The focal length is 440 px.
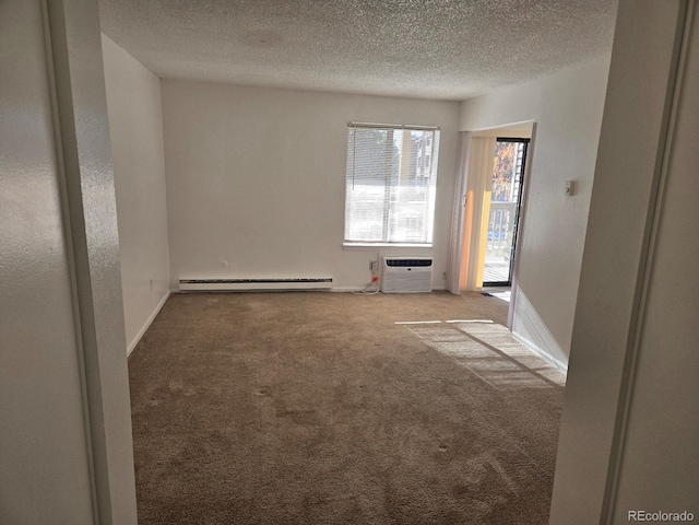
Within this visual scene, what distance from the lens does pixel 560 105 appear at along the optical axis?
375 centimetres

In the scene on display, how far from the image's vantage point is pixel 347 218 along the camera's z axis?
571 centimetres

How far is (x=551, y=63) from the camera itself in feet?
11.5

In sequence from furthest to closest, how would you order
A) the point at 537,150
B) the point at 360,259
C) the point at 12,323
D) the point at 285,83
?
the point at 360,259, the point at 285,83, the point at 537,150, the point at 12,323

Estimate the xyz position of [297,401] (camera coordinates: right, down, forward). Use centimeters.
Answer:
(-35, 93, 296)

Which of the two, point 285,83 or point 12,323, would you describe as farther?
point 285,83

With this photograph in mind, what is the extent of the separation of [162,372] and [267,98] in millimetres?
3339

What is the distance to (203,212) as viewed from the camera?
209 inches

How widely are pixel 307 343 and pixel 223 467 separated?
173cm

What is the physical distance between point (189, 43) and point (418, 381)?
120 inches

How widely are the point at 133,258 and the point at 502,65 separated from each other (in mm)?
3433

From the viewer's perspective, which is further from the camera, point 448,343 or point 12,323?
point 448,343

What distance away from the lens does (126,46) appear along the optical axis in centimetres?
347

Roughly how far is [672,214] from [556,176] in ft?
10.6

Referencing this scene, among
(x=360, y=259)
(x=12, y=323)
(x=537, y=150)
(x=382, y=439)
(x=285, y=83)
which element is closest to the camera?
(x=12, y=323)

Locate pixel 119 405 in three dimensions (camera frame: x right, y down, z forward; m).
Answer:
(-0.56, 0.35, 1.08)

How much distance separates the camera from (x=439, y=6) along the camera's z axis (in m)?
2.32

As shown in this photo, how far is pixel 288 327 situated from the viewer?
4.36 m

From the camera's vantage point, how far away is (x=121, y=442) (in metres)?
1.10

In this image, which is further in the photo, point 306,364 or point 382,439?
point 306,364

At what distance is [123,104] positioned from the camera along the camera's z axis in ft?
11.6

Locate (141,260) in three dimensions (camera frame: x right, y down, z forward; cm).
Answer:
(-187, -1, 399)

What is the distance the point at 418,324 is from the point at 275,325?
1.47 m
